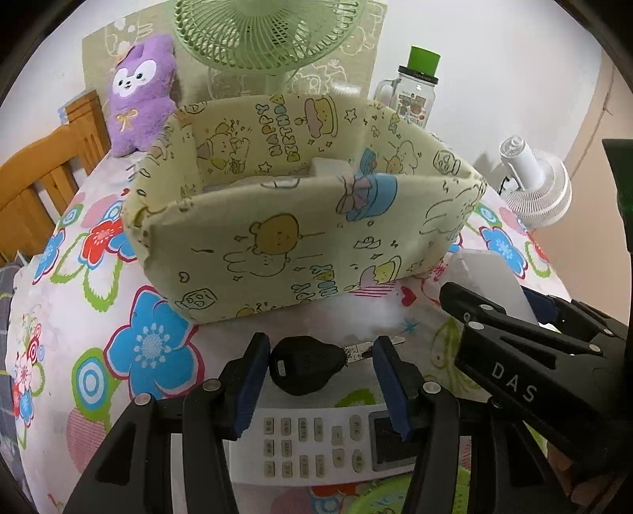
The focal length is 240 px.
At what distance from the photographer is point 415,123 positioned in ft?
1.131

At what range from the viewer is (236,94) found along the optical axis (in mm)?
354

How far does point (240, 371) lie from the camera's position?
0.082 meters

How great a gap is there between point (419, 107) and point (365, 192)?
14.81 inches

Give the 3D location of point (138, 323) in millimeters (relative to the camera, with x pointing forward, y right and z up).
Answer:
(143, -135, -35)

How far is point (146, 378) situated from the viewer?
0.401 feet

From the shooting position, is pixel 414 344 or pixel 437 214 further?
pixel 414 344

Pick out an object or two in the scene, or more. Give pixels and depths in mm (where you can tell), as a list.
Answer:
- key (304, 366): 112 mm
- white remote (316, 443): 103 mm
- white block (330, 166): 218 mm
- purple plush (140, 93)
- counter (59, 308)

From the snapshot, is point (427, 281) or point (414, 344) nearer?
point (414, 344)

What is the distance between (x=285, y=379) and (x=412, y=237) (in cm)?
10.4

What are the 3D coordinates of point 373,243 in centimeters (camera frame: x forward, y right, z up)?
(12.7, 2.9, 1.7)

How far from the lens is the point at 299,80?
0.364 meters

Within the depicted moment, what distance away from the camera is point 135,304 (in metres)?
0.150

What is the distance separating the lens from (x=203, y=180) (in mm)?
205

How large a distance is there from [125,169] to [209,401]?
389mm

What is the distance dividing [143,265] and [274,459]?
11.1 cm

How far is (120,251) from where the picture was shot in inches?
6.90

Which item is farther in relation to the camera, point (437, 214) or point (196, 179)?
point (196, 179)
